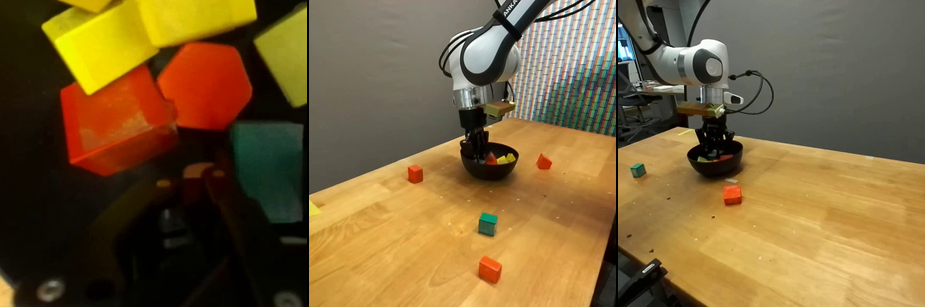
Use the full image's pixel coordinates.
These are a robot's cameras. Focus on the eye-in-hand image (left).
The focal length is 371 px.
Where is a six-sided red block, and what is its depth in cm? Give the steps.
Location: (206, 86)
Edge pixels: (189, 43), (221, 129)
Apparent size = sqrt((221 - 189)^2 + (129 - 43)^2) = 92 px
True size: about 3.5 cm
Distance = focal length * true size / apparent size = 371 * 3.5 / 92 = 14.1 cm
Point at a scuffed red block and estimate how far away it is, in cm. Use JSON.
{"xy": [110, 117], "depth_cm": 13.8}
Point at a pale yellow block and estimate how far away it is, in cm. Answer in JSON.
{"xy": [305, 53], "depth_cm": 14.3}
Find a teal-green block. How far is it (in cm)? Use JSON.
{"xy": [269, 157], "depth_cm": 14.5}
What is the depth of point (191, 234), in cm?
12.1
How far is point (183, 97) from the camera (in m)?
0.139
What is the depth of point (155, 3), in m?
0.126
